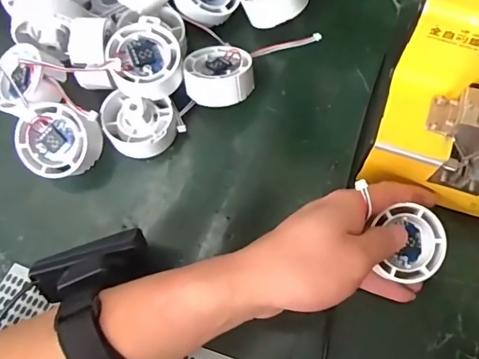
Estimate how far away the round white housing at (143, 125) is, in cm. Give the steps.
Edges: (100, 122), (178, 122)
Actual size ≈ 6.1 cm
Size in pixels = 178 - 100 = 78 px
Focal length ≈ 460 px
Depth = focal length × actual size / size in pixels = 460 × 6.1 / 78 = 36.0 cm
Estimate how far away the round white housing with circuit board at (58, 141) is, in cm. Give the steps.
Edges: (14, 140), (103, 140)
Actual size ≈ 6.7 cm
Size in pixels = 103 - 14 = 89 px
Depth = focal length × actual size / size in pixels = 460 × 6.7 / 89 = 34.6 cm
